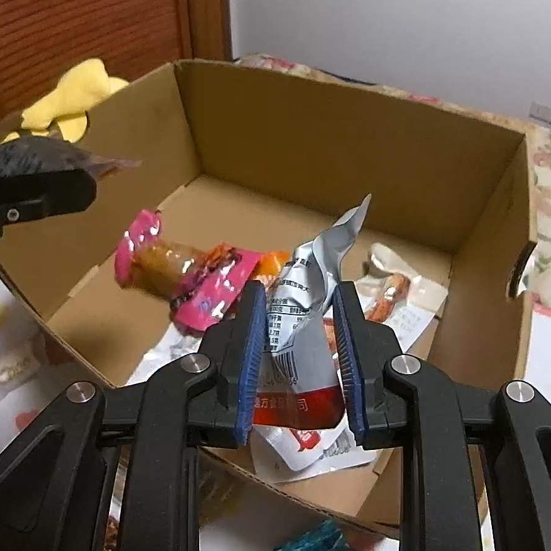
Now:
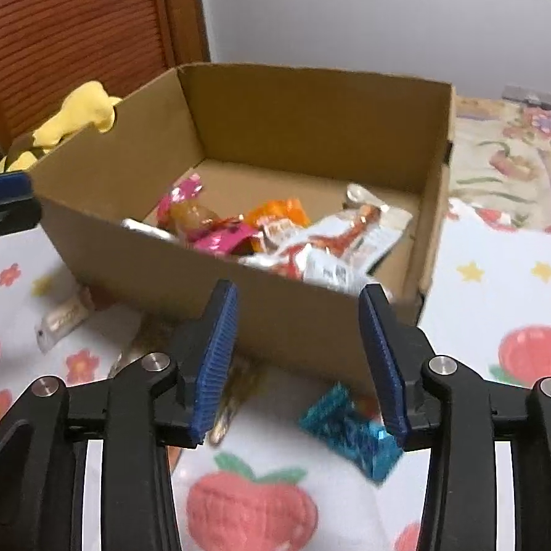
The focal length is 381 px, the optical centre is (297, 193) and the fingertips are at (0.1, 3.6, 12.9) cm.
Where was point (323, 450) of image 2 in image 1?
out of view
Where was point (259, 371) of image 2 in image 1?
[234, 491]
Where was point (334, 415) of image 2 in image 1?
[320, 549]
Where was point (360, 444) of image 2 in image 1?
out of view
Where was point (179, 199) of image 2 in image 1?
[157, 233]
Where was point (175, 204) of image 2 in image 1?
[153, 239]
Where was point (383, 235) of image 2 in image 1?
[410, 317]
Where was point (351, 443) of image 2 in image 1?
out of view
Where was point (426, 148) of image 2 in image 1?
[475, 204]
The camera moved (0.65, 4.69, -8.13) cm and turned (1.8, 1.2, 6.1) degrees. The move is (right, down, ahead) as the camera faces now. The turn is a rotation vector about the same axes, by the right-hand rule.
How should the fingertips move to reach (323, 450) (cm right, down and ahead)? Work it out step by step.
In image 1: out of view, so can't triangulate
Depth by eye ≈ 19.4 cm
Right of the camera ≈ 1.6 cm
Down from the camera ≈ 15.7 cm
Offset = (right, down, depth) − fingertips = (1.6, 15.7, 19.4) − (0.1, 3.6, 12.9) = (1.5, 12.1, 6.5) cm
Is that point where the fingertips would close? no
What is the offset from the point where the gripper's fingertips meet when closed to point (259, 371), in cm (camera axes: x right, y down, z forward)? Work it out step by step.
In image 1: (234, 491)
Lens distortion: too large to triangulate
Depth by eye ≈ 24.1 cm
Right of the camera ≈ -2.6 cm
Down from the camera ≈ 12.3 cm
Offset = (right, down, depth) − fingertips = (-2.6, 12.3, 24.1) − (0.1, 3.6, 12.9) = (-2.7, 8.7, 11.2) cm
Is that point where the fingertips would close? no
